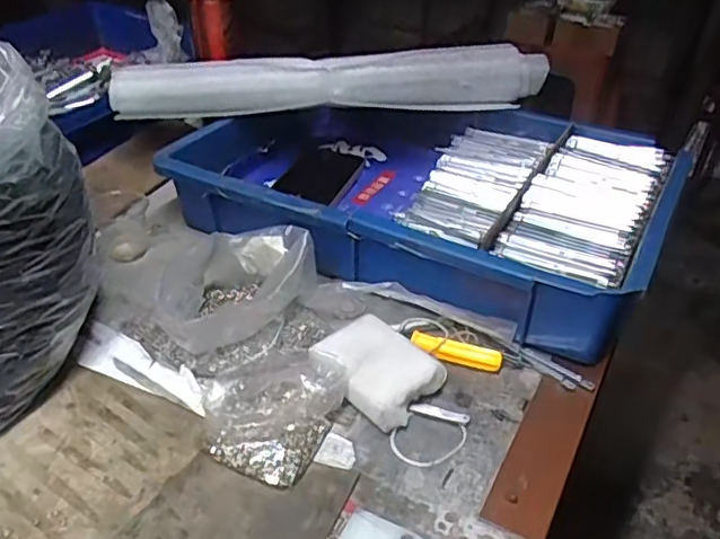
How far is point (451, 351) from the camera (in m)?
0.487
